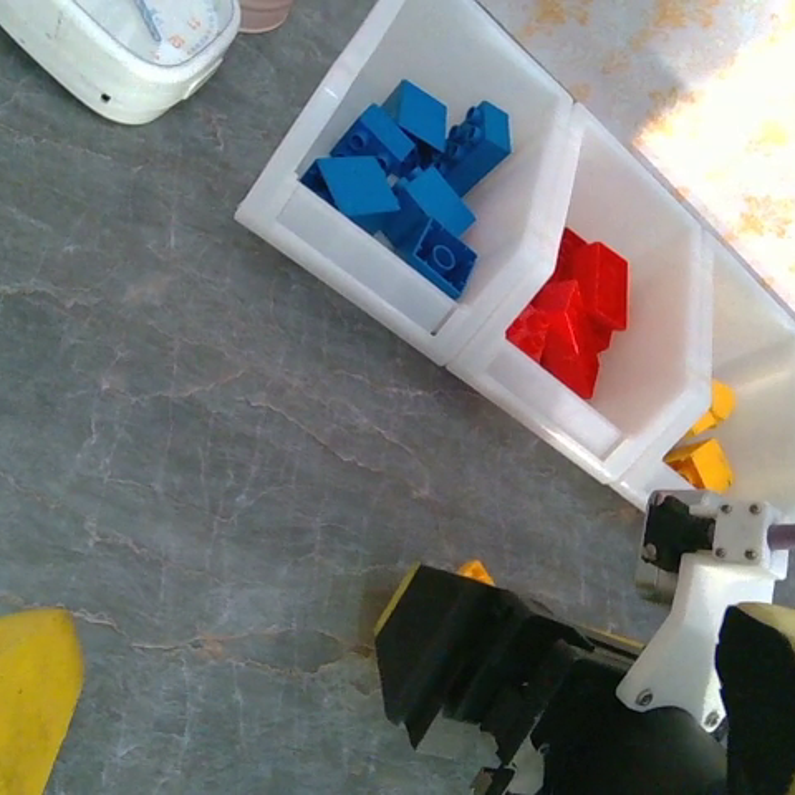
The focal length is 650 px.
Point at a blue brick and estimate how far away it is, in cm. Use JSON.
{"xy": [481, 141], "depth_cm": 36.7}
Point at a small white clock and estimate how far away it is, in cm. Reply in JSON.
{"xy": [131, 58], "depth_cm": 25.8}
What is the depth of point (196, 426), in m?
0.27
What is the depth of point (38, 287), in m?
0.25
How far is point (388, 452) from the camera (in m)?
0.32
